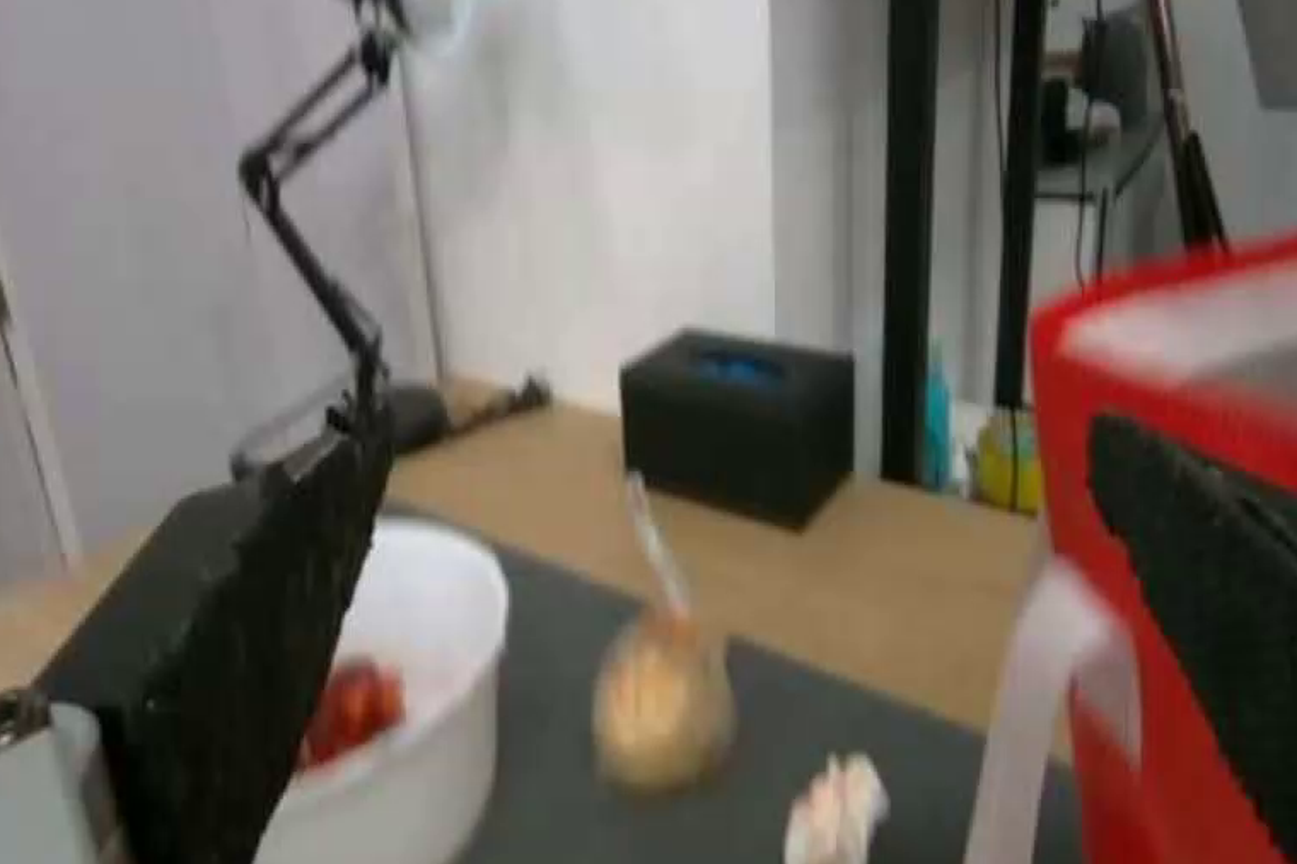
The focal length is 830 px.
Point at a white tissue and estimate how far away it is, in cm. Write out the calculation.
Position in the image: (835, 820)
Opposite edges: (785, 839), (868, 850)
Apparent span = sqrt((868 - 785)**2 + (850 - 839)**2) = 84 px
True span ~ 4.2 cm
Distance = focal length * true span / apparent span = 830 * 4.2 / 84 = 41.5 cm
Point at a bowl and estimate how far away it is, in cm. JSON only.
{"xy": [367, 828], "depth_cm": 40.8}
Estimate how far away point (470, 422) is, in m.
1.018
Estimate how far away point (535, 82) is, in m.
0.992
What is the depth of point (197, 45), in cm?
122.9
